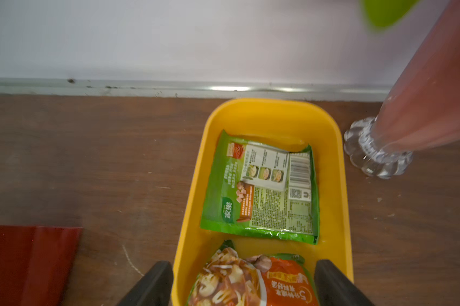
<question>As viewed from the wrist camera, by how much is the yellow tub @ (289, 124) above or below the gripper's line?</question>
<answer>1.7 centimeters up.</answer>
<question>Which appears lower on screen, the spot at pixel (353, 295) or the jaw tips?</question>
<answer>The spot at pixel (353, 295).</answer>
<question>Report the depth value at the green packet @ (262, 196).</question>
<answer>23.9 centimeters.</answer>
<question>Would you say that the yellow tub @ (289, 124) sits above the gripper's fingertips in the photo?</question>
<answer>Yes.</answer>
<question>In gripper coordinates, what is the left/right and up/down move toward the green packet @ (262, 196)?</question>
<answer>3.5 centimeters right; 5.8 centimeters down.</answer>
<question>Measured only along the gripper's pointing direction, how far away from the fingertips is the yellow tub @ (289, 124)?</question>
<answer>19.0 centimeters.</answer>
